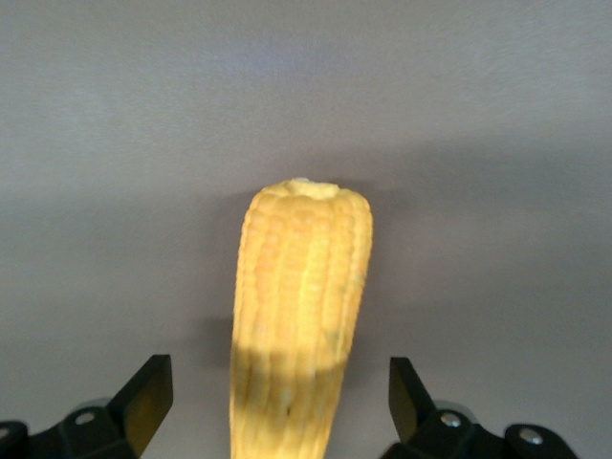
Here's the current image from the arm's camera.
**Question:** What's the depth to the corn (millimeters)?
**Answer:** 126 mm.

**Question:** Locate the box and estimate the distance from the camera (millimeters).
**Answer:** I can't tell, because I don't see any box.

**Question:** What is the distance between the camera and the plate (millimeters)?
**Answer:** This image doesn't seem to have a plate in it.

